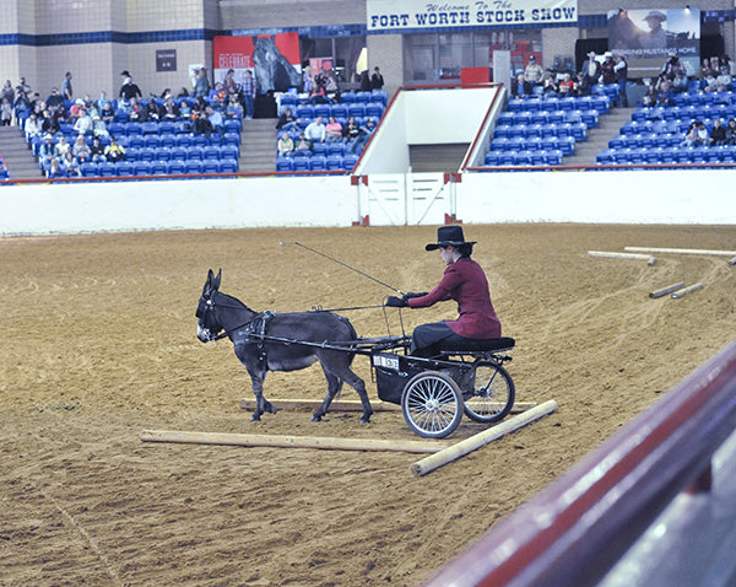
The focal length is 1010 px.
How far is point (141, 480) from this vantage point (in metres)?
7.36

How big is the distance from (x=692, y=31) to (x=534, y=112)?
594 cm

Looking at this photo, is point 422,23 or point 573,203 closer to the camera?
point 573,203

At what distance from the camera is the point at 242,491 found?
22.9 ft

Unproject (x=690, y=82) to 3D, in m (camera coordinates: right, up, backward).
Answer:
(10.00, 6.53, -31.20)

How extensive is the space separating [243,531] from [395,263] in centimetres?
1348

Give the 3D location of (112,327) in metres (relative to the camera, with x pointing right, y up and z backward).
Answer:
(-3.66, -0.48, -14.40)

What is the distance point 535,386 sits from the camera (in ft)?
33.4

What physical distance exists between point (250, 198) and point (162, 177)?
2.63 metres

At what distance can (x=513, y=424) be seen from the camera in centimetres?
815

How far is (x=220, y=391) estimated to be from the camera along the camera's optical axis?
35.0 feet

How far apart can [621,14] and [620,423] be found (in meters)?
27.1

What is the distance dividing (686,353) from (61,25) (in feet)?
103

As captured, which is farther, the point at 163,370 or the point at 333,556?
the point at 163,370

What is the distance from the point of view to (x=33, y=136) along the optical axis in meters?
32.2

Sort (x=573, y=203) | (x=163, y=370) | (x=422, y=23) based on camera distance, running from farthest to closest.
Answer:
(x=422, y=23) > (x=573, y=203) > (x=163, y=370)

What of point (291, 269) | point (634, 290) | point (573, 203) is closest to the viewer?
point (634, 290)

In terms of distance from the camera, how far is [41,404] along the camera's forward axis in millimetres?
10094

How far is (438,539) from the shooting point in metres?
5.78

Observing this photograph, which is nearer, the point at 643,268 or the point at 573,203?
the point at 643,268

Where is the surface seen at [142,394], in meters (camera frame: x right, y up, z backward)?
(-2.37, -1.06, -10.56)

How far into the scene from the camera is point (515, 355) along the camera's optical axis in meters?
11.7

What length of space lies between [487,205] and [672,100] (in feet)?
25.3
